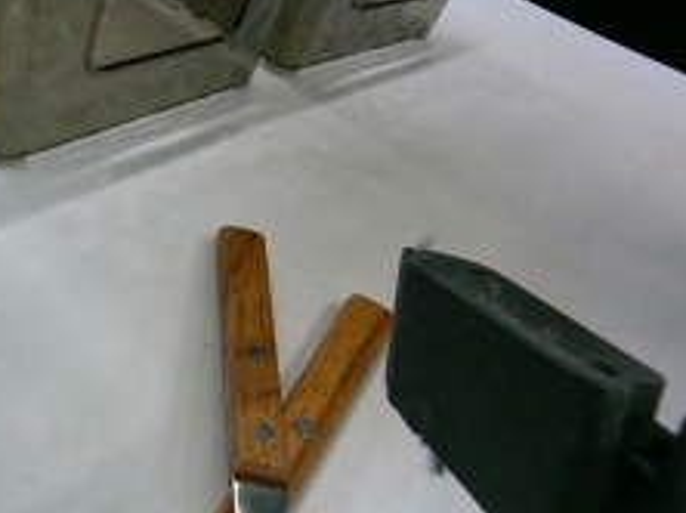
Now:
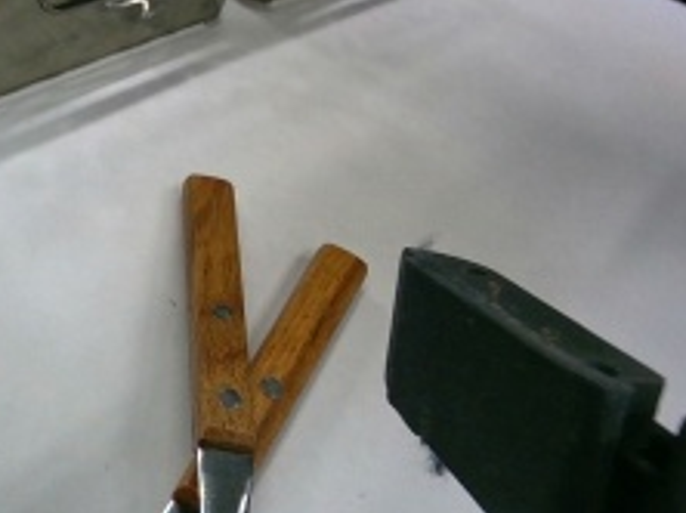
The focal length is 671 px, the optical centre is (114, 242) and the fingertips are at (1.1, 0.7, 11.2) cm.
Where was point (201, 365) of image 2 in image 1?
[236, 401]
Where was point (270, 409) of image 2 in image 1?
[302, 448]
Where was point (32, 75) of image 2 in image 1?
[74, 132]
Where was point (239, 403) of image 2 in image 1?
[273, 438]
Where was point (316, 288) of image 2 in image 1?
[346, 336]
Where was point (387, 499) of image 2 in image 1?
out of view
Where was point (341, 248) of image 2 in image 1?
[368, 298]
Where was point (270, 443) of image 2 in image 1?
[303, 481]
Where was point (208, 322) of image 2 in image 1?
[242, 362]
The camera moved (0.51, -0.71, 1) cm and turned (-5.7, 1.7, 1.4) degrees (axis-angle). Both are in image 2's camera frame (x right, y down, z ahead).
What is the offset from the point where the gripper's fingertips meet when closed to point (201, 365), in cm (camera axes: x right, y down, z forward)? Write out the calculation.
Match in image 1: (236, 401)
Lens distortion: small
Corrected for the turn = (236, 401) rotated by (5.7, -1.7, -1.4) degrees = (216, 329)
Disparity in y = 329 − 365 = -36 px
Pixels from centre = 329 − 242 = 87 px
Depth = (focal length × move down − pixels from centre × move ahead) ÷ disparity = (671 × (-0.71) − 87 × 1) ÷ (-36) = (-476.41 − 87) ÷ (-36) = -563.41 ÷ (-36) = 15.7 cm
Right of the camera = (x − centre x) × depth ÷ focal length = (201 − 114) × 15.7 ÷ 671 = 2.0 cm
Down from the camera = (y − centre y) × depth ÷ focal length = (365 − 242) × 15.7 ÷ 671 = 2.9 cm
Offset = (right, down, depth) − fingertips = (2.0, 2.9, 15.7) − (1.1, 0.7, 11.2) = (0.9, 2.2, 4.5) cm
If I closed now, would that point be between the fingertips? no
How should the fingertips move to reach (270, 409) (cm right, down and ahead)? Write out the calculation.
Match in image 1: (302, 448)
Lens distortion: small
Corrected for the turn = (302, 448) rotated by (5.7, -1.7, -1.4) degrees = (280, 371)
Disparity in y = 371 − 409 = -38 px
Pixels from centre = 371 − 242 = 129 px
Depth = (focal length × move down − pixels from centre × move ahead) ÷ disparity = (671 × (-0.71) − 129 × 1) ÷ (-38) = (-476.41 − 129) ÷ (-38) = -605.41 ÷ (-38) = 15.9 cm
Right of the camera = (x − centre x) × depth ÷ focal length = (270 − 114) × 15.9 ÷ 671 = 3.7 cm
Down from the camera = (y − centre y) × depth ÷ focal length = (409 − 242) × 15.9 ÷ 671 = 4.0 cm
Offset = (right, down, depth) − fingertips = (3.7, 4.0, 15.9) − (1.1, 0.7, 11.2) = (2.6, 3.3, 4.7) cm
If I closed now, would that point be between the fingertips? no
